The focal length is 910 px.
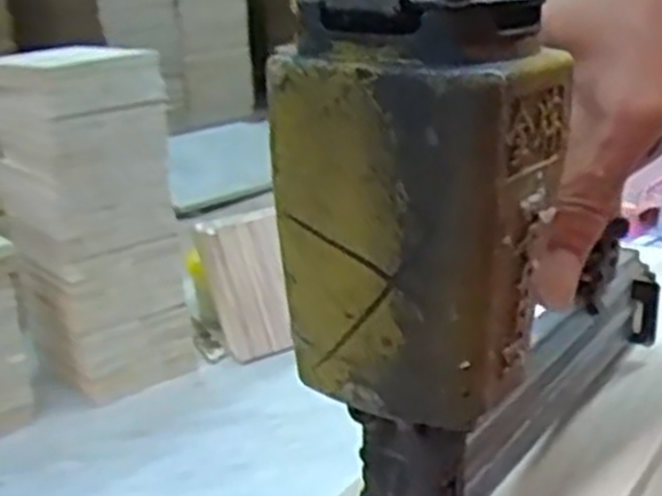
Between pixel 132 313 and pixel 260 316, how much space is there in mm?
105

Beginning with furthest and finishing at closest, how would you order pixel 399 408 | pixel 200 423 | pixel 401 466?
1. pixel 200 423
2. pixel 401 466
3. pixel 399 408

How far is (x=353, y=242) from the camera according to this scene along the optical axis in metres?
0.207

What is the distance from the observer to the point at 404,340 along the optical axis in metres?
0.211

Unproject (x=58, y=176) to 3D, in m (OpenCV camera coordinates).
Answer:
(-0.186, -0.049, 0.625)

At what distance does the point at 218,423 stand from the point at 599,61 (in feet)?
1.478

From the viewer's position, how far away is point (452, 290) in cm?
20.3

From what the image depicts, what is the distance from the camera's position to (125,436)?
0.632 m

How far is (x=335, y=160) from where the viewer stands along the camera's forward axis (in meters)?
0.204

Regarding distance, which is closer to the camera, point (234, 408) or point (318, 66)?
point (318, 66)

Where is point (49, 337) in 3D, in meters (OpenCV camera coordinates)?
(-0.220, 0.070, 0.713)

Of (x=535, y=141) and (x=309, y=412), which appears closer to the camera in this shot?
(x=535, y=141)

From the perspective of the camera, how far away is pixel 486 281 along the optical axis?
0.203 metres

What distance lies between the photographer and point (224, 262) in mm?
736

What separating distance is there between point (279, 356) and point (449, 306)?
52.5cm

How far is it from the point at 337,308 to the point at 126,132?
1.538 ft

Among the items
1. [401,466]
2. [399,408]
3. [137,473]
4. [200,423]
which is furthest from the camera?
[200,423]

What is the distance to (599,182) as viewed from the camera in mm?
257

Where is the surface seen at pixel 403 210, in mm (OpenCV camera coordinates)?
(16, -8, 199)

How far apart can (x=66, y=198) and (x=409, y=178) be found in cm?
48.0

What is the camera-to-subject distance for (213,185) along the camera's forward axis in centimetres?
147.2

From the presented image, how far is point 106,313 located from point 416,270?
500 millimetres

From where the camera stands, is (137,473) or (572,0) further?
(137,473)
